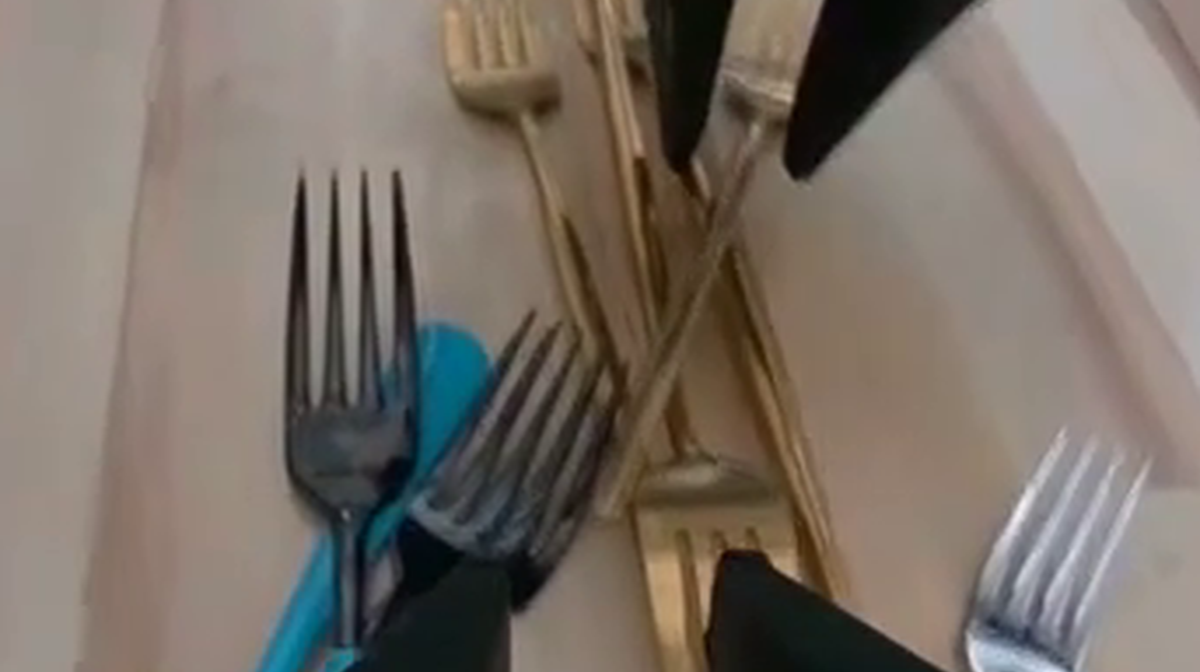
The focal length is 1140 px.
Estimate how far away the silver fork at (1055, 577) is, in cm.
20.9
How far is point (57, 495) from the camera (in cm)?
21.0
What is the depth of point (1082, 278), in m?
0.264
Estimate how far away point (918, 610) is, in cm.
21.0
